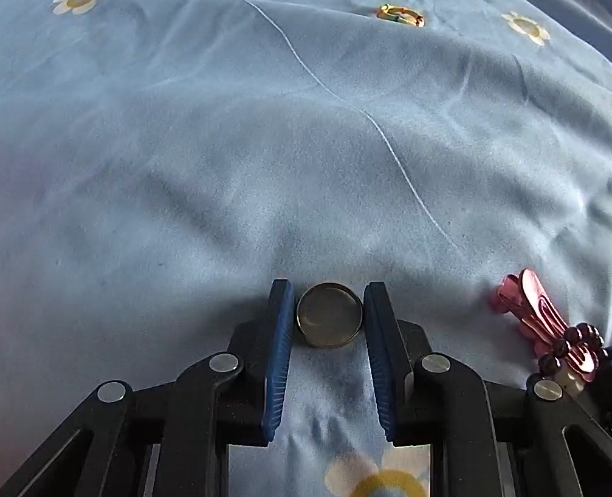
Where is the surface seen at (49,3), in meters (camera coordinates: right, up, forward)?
(-0.179, 0.156, 0.168)

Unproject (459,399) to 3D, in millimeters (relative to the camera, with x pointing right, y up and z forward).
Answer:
(31, -32, 69)

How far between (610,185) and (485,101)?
91 mm

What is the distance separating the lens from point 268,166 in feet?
0.447

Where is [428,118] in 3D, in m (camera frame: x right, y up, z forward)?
(0.053, 0.056, 0.150)

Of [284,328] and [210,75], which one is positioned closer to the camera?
[284,328]

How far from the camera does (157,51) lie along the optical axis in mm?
156

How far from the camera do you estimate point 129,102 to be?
13.5 centimetres

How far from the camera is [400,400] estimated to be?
0.073 m

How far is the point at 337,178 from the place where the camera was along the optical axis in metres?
0.138

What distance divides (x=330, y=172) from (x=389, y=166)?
0.023 m

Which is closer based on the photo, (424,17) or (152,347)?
(152,347)

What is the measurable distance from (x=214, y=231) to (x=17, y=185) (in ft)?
0.306

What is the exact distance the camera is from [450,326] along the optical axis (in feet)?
0.409

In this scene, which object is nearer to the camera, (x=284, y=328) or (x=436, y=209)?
(x=284, y=328)

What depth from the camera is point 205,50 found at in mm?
158

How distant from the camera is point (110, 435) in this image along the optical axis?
0.198ft

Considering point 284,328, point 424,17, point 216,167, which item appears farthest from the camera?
point 424,17

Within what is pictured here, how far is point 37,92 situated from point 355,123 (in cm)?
15.4

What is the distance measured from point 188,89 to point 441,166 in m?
0.110

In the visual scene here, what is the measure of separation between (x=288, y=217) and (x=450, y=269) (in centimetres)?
6.3

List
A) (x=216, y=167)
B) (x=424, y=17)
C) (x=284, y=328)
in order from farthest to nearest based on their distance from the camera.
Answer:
(x=424, y=17)
(x=216, y=167)
(x=284, y=328)

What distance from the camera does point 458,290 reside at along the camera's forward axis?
0.426 ft
